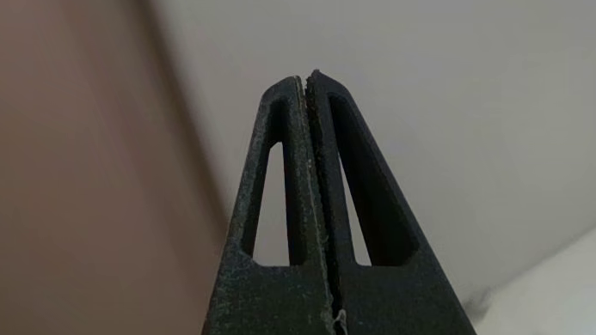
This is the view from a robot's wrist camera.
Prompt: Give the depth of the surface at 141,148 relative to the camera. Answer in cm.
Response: Maybe 52.0 cm.

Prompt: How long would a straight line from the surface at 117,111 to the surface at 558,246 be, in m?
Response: Just about 0.763 m.

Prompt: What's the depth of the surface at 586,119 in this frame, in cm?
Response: About 74.3 cm.

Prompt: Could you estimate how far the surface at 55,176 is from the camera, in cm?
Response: I'd say 49.9 cm.

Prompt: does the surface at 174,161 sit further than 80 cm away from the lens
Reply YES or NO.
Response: NO

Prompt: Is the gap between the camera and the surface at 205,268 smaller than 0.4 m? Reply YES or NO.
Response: NO

